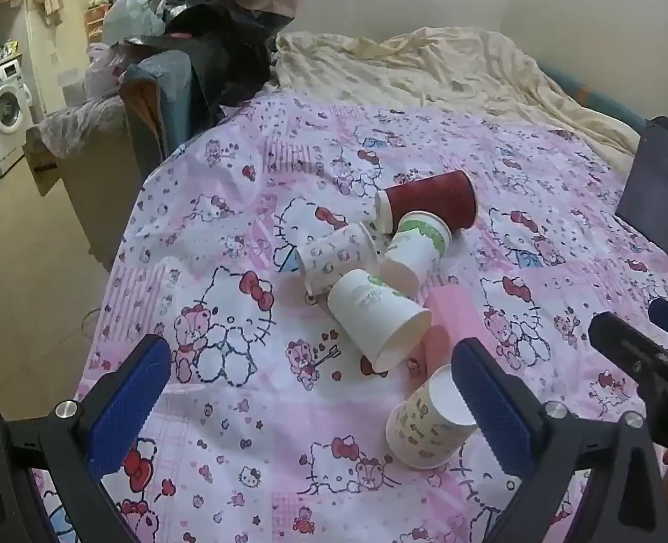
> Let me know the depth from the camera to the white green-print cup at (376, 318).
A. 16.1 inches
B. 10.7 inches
B
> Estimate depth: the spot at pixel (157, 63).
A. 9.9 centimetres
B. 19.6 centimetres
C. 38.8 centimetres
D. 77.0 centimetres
C
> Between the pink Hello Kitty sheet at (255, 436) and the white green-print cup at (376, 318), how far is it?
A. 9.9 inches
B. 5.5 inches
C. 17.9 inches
B
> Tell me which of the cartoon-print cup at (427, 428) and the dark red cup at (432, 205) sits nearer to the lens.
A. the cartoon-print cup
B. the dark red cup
A
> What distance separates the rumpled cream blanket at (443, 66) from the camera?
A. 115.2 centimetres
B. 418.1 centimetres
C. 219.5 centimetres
A
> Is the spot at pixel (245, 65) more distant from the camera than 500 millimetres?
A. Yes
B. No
A
